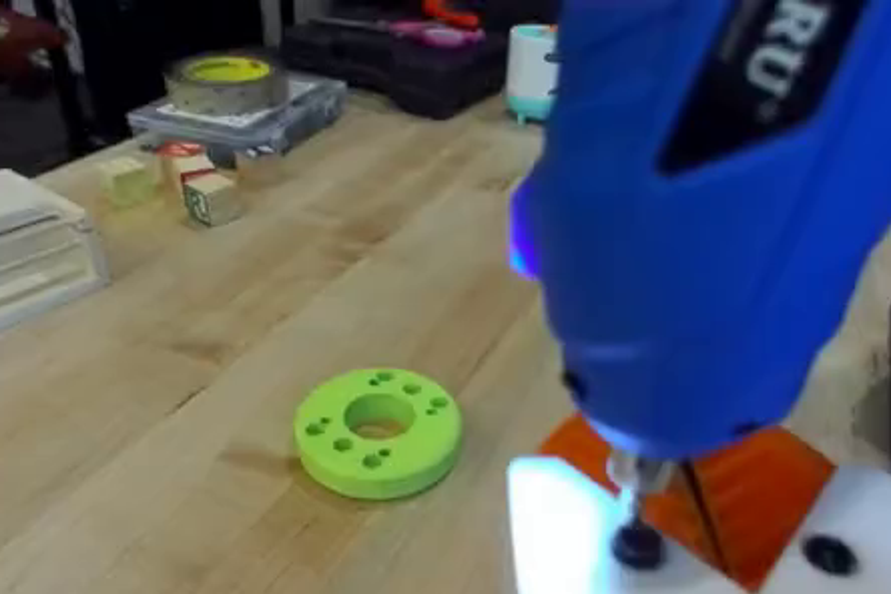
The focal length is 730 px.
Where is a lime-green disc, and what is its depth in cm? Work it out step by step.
Pixel: (376, 420)
Endpoints: (295, 434), (460, 434)
Apparent span = 460 - 295 = 165 px
Actual span ≈ 8.5 cm
Depth = focal length · actual span / apparent span = 730 · 8.5 / 165 = 37.6 cm
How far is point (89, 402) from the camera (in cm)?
41.3
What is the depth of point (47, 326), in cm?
46.7
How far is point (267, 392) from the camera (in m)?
0.430
